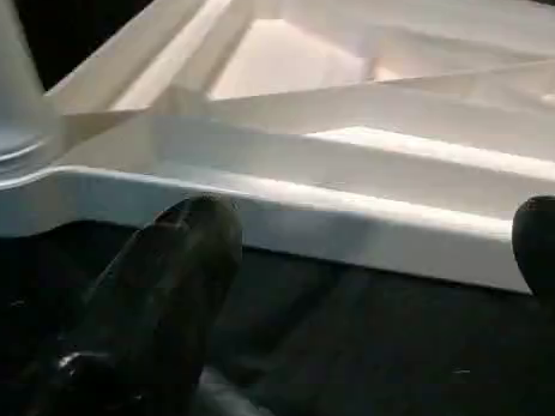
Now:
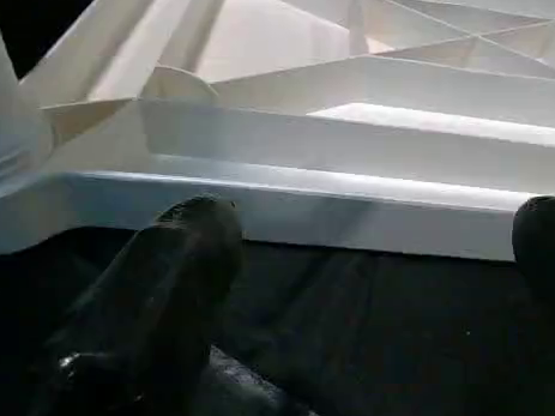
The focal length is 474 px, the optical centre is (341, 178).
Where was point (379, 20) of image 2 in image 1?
[392, 53]
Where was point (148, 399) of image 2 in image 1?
on the gripper
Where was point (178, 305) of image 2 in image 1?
on the gripper
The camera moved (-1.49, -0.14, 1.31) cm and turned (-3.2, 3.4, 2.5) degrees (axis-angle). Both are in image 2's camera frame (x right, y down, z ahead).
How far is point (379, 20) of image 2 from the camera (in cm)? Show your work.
Match in image 1: (392, 53)
Lens distortion: small
Corrected for the turn = (392, 53) rotated by (3.2, -3.4, -2.5) degrees = (358, 23)
Disparity in x = 358 − 379 = -21 px
Pixels from centre = 358 − 341 = 17 px
Depth = (focal length × move right − pixels from centre × move ahead) ÷ disparity = (474 × (-1.49) − 17 × 1.31) ÷ (-21) = (-706.26 − 22.27) ÷ (-21) = -728.53 ÷ (-21) = 34.7 cm
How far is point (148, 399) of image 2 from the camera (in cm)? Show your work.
Match in image 1: it moves with the camera, so can't triangulate
Estimated depth ≈ 6.2 cm
